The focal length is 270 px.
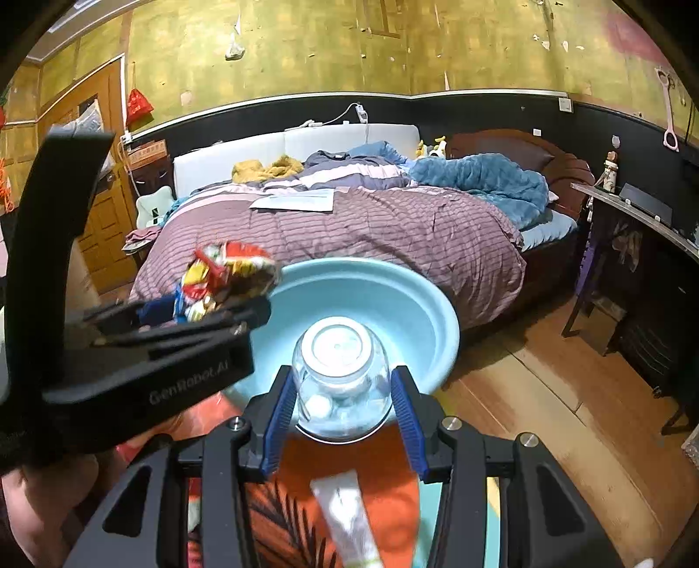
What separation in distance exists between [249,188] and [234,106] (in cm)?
129.4

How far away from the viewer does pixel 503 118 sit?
4.217 feet

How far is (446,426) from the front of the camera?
0.237 ft

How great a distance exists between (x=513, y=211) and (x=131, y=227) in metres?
2.62

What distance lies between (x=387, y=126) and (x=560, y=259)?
1.87 m

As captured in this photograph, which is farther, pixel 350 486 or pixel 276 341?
pixel 276 341

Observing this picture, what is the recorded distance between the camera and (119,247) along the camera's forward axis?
5.525 feet

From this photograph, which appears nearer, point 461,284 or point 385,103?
point 461,284

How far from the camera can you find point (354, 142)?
2.00 m

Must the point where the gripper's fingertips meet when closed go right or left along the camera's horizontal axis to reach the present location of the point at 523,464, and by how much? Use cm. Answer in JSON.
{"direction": "right", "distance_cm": 4.9}

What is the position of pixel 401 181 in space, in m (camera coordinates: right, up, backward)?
(0.272, 0.585, -1.184)

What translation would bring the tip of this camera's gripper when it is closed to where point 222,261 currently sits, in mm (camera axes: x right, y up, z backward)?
(-81, 64, -33)

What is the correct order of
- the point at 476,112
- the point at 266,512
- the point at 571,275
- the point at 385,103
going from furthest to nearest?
1. the point at 385,103
2. the point at 476,112
3. the point at 571,275
4. the point at 266,512

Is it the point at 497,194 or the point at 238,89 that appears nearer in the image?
the point at 497,194

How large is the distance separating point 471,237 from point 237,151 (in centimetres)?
180.5

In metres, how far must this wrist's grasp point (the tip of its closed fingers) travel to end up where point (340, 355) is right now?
0.04

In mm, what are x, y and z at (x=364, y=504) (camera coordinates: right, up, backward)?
(18, -181, -192)

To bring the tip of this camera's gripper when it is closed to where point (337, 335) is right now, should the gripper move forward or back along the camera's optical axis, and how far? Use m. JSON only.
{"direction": "back", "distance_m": 0.025}

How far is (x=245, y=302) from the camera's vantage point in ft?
0.52

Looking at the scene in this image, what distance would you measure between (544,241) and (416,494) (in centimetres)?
111.6

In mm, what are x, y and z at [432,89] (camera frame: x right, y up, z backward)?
(787, 1921, -1754)

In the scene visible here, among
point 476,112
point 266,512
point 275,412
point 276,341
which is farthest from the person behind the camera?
point 476,112

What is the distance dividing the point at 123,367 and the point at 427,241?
2.396 ft

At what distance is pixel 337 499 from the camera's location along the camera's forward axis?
194 mm

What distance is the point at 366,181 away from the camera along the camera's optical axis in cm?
109.6

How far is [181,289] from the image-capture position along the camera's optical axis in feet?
0.55

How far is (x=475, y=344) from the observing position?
1041mm
